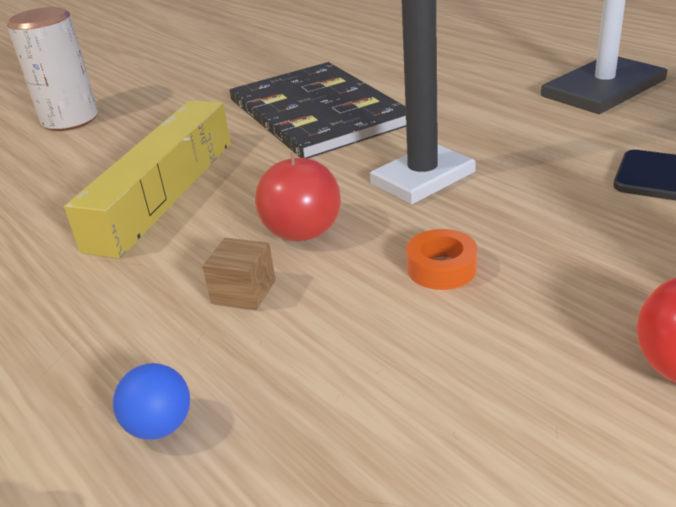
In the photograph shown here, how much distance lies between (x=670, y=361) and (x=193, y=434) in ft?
0.91

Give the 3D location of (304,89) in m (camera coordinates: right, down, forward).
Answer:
(-0.038, -0.187, 0.835)

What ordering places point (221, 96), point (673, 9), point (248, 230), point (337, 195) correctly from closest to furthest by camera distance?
point (337, 195)
point (248, 230)
point (221, 96)
point (673, 9)

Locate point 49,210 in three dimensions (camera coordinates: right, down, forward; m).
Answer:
(-0.268, -0.040, 0.679)

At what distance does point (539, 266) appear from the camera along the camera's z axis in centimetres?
54.4

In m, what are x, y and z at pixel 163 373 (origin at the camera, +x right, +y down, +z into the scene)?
(-0.101, 0.069, 0.422)

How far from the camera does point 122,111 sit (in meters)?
0.86

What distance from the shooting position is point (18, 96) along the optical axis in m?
0.93

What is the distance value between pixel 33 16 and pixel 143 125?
0.517 feet

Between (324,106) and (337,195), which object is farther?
(324,106)

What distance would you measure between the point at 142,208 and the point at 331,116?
0.24 m

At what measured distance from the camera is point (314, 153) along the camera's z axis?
72.4cm

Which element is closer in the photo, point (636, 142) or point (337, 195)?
point (337, 195)

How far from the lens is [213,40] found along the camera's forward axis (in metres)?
1.05

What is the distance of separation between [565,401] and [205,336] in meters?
0.24

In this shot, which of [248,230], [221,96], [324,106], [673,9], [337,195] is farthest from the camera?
[673,9]

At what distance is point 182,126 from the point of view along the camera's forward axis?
0.69 m

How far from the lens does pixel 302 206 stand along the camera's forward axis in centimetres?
55.9

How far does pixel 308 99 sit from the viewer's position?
2.656 feet

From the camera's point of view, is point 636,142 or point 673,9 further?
point 673,9

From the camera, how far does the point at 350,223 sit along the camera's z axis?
61.6 centimetres

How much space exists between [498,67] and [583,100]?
0.15 m

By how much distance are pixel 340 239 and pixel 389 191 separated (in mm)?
79
